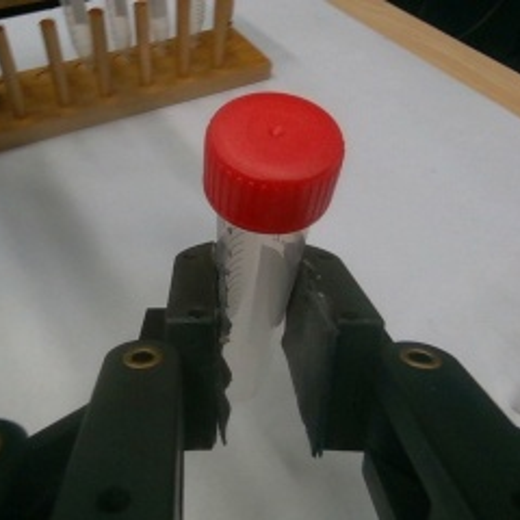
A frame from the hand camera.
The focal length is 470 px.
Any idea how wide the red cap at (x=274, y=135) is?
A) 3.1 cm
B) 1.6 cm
B) 1.6 cm
